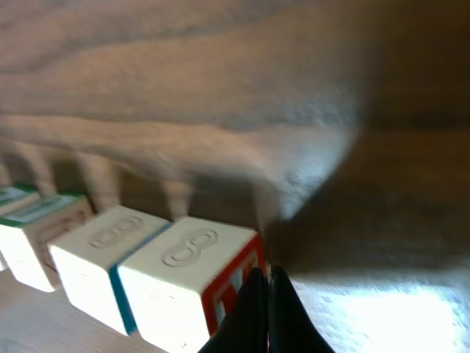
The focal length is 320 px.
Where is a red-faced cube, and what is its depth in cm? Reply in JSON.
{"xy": [183, 274], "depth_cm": 8.2}
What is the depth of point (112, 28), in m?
0.097
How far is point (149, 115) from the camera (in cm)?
10.3
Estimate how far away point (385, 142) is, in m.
0.070
